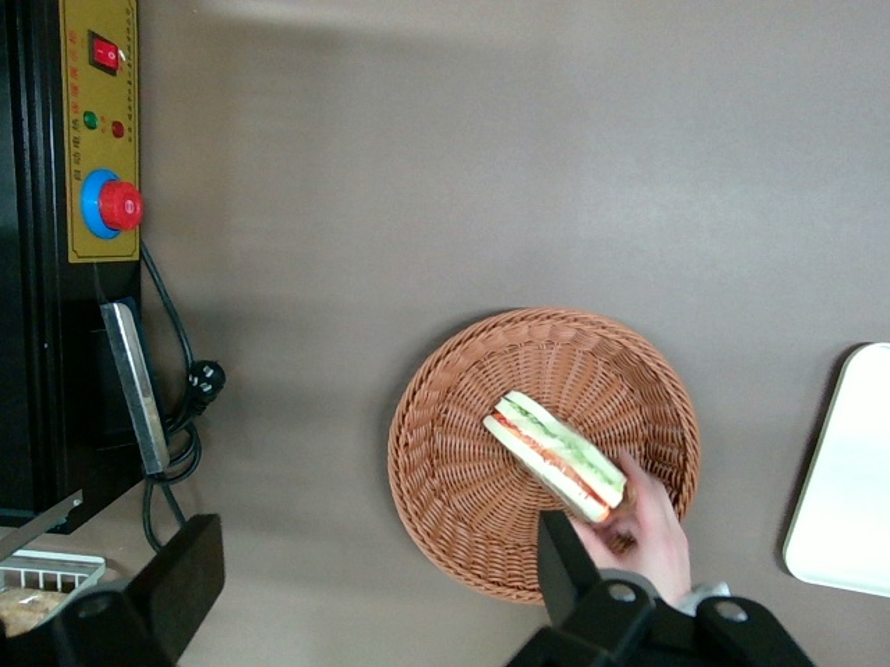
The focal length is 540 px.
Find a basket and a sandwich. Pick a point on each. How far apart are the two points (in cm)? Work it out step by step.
Basket: at (458, 473), depth ≈ 55.7 cm
Sandwich: at (556, 455), depth ≈ 47.9 cm
Difference across the image ≈ 9.3 cm
Depth difference = 55.7 − 47.9 = 7.8 cm
Distance = √(difference across the image² + depth difference²) = √(9.3² + 7.8²) = 12.1 cm
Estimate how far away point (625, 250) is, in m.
0.527
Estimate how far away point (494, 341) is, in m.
0.518
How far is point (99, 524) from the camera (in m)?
0.587
